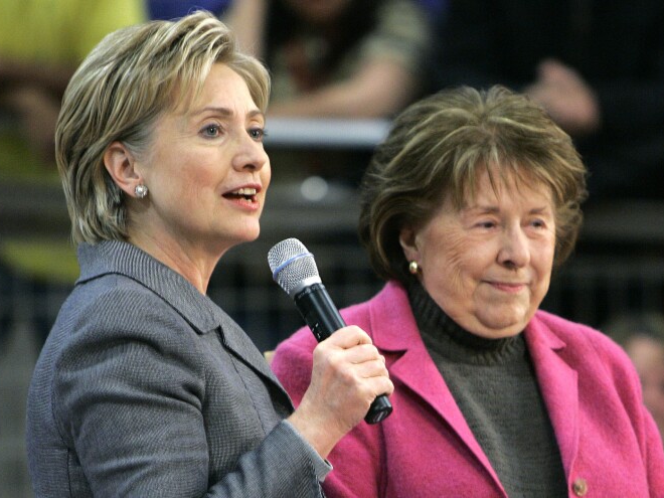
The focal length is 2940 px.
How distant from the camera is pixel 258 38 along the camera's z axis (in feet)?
33.6

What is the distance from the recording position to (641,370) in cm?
931

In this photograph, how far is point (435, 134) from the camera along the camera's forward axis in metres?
5.64

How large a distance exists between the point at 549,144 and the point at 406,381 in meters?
0.54

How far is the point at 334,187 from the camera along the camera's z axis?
33.2 ft

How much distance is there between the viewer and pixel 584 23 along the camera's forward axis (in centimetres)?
1003

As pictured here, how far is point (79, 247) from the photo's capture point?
4.94m

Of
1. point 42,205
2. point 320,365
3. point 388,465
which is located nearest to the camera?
point 320,365

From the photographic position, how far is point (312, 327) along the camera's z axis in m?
4.72

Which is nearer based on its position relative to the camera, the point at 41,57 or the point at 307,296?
the point at 307,296

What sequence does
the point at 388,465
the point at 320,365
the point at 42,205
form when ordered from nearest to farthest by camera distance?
the point at 320,365, the point at 388,465, the point at 42,205

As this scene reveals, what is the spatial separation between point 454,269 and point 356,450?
18.7 inches

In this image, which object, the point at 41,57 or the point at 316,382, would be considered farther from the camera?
the point at 41,57

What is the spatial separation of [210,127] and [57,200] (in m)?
4.72

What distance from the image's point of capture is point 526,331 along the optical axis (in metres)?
5.86

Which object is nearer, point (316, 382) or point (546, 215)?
point (316, 382)

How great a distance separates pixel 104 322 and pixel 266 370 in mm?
573

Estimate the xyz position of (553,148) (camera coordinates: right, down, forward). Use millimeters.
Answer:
(424, -192, 5623)

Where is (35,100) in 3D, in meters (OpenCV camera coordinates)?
(-0.98, -0.49, 9.69)

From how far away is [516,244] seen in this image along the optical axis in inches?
218

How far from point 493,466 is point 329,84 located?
5192mm

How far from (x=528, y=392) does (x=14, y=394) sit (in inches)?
162

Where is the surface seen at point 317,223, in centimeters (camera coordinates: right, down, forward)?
(-5, -8, 966)
